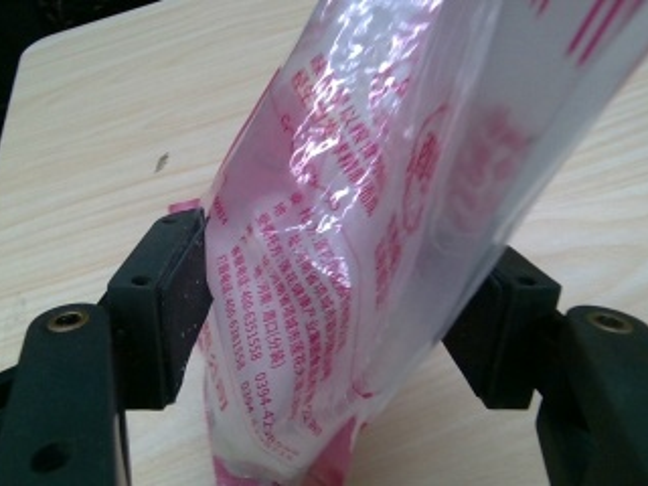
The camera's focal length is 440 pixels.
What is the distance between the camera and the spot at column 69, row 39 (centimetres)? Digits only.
35.5
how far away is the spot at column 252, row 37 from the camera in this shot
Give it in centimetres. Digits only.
31.7
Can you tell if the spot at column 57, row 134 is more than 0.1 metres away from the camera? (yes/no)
Yes
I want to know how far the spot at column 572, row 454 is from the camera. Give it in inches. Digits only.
2.6
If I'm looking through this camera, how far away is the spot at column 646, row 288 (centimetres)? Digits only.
17.7
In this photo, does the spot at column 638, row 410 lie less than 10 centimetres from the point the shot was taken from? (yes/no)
Yes
